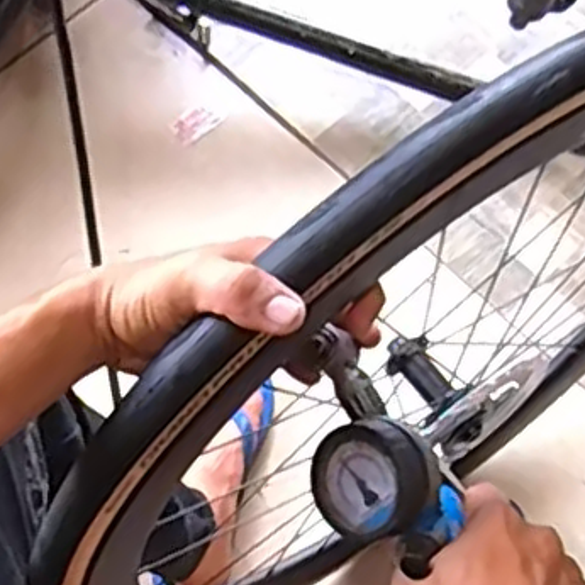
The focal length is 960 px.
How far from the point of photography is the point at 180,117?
125.3 centimetres

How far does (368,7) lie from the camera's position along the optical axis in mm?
1334

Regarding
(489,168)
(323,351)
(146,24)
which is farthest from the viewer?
(146,24)

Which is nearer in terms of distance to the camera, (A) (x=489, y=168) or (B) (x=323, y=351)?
(A) (x=489, y=168)

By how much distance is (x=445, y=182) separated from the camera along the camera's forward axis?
44.3 centimetres

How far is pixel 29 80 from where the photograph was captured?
1.318 meters

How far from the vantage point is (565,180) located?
3.934 ft

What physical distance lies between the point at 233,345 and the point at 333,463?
101mm

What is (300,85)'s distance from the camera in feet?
4.201

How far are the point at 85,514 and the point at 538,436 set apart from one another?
67.2 centimetres

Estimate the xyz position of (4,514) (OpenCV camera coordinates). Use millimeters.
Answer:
(-168, 130, 557)

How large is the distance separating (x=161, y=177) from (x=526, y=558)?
2.770ft

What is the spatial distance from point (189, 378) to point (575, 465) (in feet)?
2.333

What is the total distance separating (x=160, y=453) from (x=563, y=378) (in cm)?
60.4

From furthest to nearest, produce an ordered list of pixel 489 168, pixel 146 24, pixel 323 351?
pixel 146 24 > pixel 323 351 > pixel 489 168

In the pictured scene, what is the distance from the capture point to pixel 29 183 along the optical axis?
3.993 feet

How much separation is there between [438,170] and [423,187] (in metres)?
0.011

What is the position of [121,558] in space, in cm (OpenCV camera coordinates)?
(-10.2, 15.8, 56.0)

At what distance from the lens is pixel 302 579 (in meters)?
0.913

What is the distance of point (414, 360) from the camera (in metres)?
0.741

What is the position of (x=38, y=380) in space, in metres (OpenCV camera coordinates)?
(-0.118, 0.041, 0.450)

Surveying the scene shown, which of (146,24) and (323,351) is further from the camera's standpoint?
(146,24)
